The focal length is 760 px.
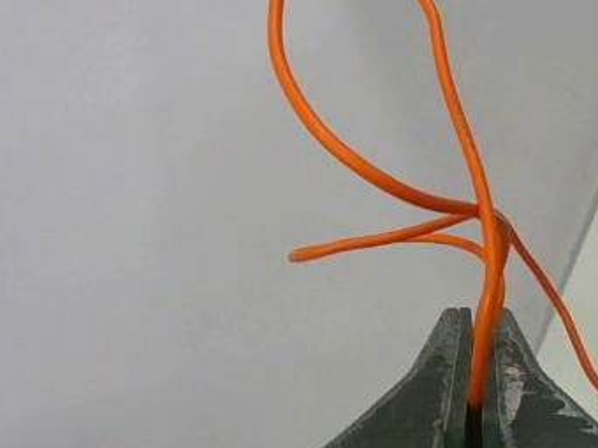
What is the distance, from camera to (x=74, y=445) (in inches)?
27.36

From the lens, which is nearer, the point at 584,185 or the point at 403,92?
the point at 403,92

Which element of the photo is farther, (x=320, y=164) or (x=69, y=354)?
(x=320, y=164)

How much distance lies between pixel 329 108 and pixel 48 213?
0.28 m

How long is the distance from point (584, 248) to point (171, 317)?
49.2 centimetres

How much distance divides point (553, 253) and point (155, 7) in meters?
0.53

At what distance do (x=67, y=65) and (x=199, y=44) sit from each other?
0.12 meters

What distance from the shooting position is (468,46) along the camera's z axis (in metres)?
0.88

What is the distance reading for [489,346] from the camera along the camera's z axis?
114mm

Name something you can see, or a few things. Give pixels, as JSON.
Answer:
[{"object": "cable", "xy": [408, 181]}]

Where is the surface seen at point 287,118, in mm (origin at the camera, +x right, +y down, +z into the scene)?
(-8, -106, 787)

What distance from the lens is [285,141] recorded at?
30.96 inches

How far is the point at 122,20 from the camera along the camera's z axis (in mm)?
732

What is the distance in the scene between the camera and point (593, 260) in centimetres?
86.6

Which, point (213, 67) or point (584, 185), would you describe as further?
point (584, 185)

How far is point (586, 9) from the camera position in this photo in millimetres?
965

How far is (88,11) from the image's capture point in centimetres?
72.1

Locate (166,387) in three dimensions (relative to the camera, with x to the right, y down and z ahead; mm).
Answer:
(-113, 146, 727)
